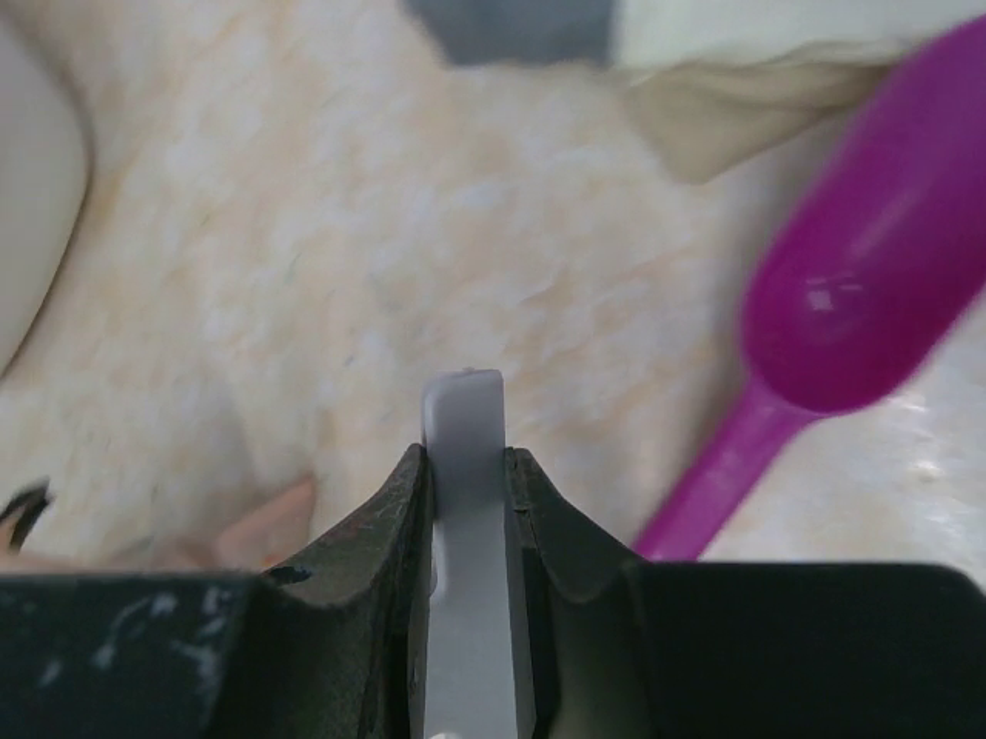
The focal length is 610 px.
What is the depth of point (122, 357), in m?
0.37
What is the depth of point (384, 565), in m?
0.08
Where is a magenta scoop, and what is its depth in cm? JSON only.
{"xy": [874, 268], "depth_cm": 18.7}
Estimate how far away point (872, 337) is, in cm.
19.1
